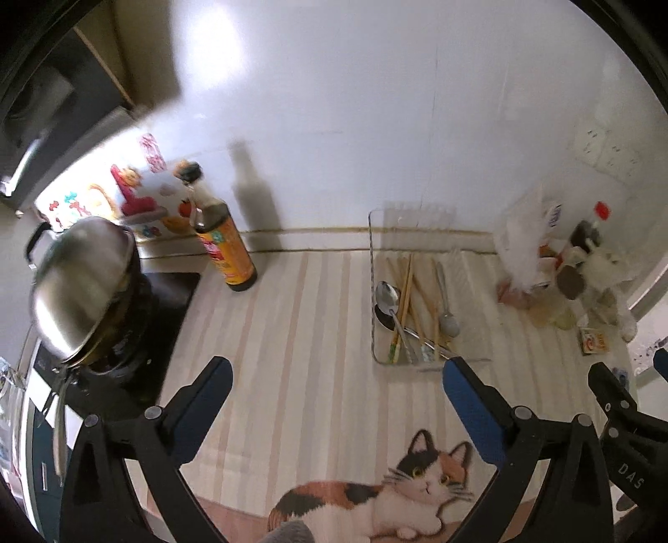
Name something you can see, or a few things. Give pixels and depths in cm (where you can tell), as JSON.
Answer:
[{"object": "sauce bottle", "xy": [226, 247], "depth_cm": 35.8}, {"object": "pot", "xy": [79, 288]}]

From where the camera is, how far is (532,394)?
0.282m

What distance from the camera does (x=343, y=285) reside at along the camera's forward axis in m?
0.433

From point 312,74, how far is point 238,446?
0.498m

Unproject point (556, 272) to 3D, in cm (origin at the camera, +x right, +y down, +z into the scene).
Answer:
(34.8, -1.6, 29.3)

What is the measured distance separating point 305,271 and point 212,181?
0.235 metres

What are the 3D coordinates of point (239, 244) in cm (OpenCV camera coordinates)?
(-15.4, -6.1, 38.1)

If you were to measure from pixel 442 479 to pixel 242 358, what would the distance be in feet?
1.107

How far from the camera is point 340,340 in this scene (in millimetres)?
374

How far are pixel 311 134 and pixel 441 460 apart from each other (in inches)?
18.71

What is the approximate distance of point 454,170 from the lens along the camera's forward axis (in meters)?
0.338

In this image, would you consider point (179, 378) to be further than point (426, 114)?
Yes

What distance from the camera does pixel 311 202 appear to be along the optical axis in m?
0.419

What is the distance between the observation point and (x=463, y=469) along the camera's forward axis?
0.240 metres

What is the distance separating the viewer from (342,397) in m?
0.322

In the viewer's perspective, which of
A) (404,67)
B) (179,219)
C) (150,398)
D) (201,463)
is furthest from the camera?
(179,219)

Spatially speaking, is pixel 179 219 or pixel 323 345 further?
pixel 179 219

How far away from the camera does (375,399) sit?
0.316 metres
